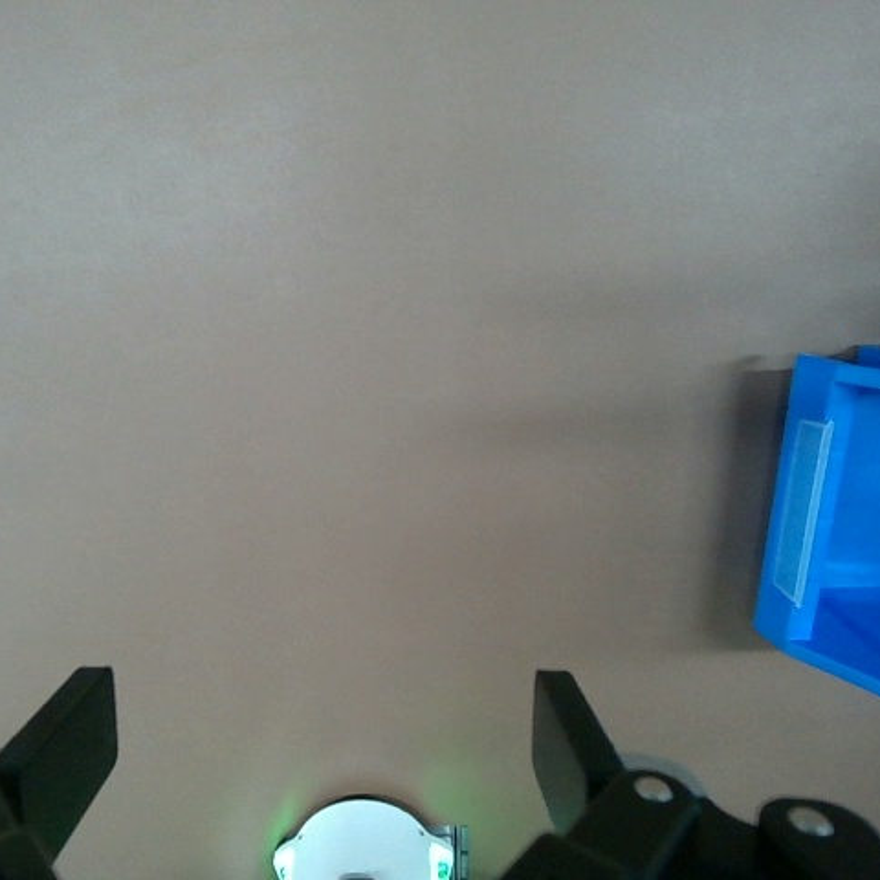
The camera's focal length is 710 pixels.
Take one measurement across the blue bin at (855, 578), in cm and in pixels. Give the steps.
True size ≈ 24.8 cm
Edges: (853, 362), (853, 682)
Size in the image = 682 − 362 = 320 px
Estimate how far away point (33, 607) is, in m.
0.68
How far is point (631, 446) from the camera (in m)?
0.61
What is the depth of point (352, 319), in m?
0.59
